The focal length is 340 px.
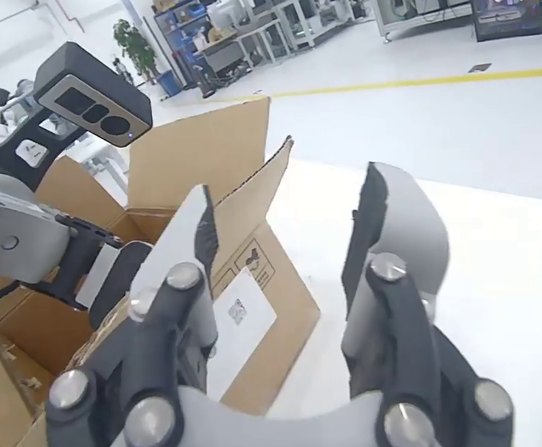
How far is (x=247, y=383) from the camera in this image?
1.080 feet

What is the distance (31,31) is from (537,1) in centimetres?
685.3

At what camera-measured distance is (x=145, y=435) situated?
5.5 cm

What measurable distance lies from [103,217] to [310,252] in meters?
0.283

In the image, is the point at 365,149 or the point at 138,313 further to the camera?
the point at 365,149

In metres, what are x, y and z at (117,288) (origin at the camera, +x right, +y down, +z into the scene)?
(-0.091, 0.038, 0.204)

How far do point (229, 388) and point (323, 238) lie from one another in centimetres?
27.4

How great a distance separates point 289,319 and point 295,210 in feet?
0.956

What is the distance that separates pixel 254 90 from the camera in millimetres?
4159

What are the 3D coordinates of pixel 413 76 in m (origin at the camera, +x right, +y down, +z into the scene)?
(1.053, -1.094, 2.447)

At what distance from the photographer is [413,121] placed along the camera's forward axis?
194.4 cm

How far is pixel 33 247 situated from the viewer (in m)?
0.198

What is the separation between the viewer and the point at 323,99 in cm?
292.5

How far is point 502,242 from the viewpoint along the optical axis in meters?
0.375

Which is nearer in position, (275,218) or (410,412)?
(410,412)

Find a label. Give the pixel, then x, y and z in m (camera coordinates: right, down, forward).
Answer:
[244,306], at (-0.027, 0.076, 0.314)

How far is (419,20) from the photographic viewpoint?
123.58 inches

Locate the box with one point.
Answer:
[187, 165]

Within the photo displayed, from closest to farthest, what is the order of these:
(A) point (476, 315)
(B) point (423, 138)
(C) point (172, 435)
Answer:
(C) point (172, 435), (A) point (476, 315), (B) point (423, 138)
